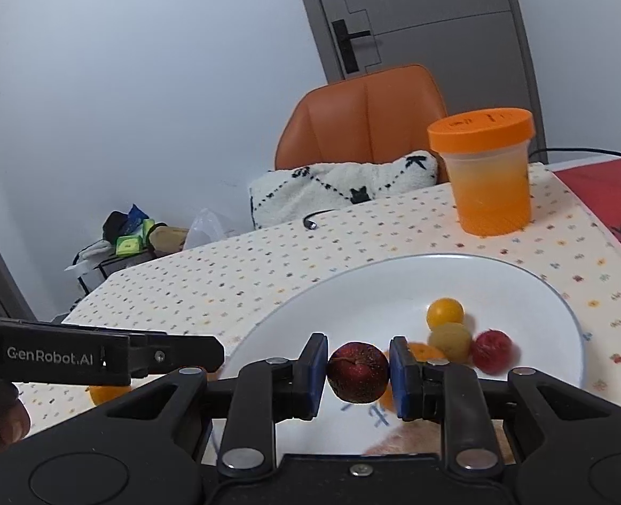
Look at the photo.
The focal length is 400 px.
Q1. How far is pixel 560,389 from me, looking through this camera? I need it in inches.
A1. Approx. 2.8 inches

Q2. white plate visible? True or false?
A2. True

